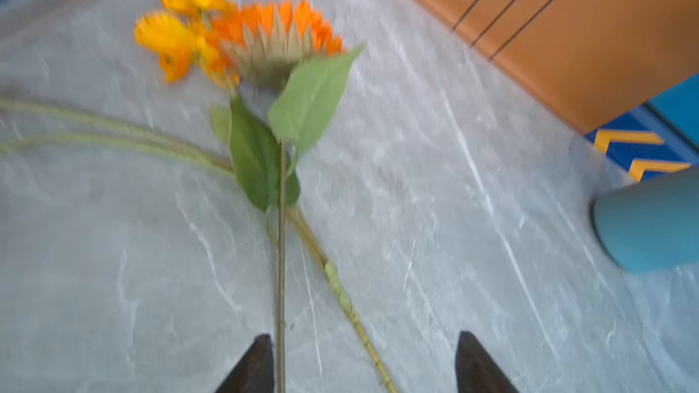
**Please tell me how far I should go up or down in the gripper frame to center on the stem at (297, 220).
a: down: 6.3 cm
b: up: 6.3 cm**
a: down: 6.3 cm

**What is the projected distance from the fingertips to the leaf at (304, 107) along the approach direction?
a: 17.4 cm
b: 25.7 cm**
a: 17.4 cm

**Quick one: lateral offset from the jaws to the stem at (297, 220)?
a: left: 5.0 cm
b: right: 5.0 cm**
a: left: 5.0 cm

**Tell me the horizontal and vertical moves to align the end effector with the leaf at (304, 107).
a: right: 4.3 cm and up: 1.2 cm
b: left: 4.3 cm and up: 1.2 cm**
b: left: 4.3 cm and up: 1.2 cm

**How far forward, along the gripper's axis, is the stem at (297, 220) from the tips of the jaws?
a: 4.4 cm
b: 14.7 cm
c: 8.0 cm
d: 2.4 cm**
b: 14.7 cm

